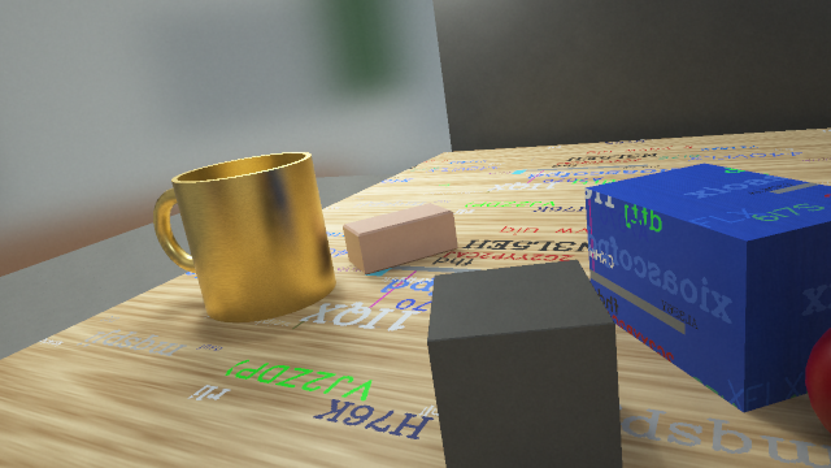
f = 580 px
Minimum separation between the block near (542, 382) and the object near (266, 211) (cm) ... 13.5
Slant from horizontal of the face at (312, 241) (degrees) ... 90
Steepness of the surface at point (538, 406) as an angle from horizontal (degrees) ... 90
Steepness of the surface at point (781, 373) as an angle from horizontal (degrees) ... 90
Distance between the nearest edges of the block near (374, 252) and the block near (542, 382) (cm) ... 15.8
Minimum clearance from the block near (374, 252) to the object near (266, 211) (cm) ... 1.7
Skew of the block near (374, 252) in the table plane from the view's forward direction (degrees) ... 68
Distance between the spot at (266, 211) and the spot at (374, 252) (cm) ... 8.3
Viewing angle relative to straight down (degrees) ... 74
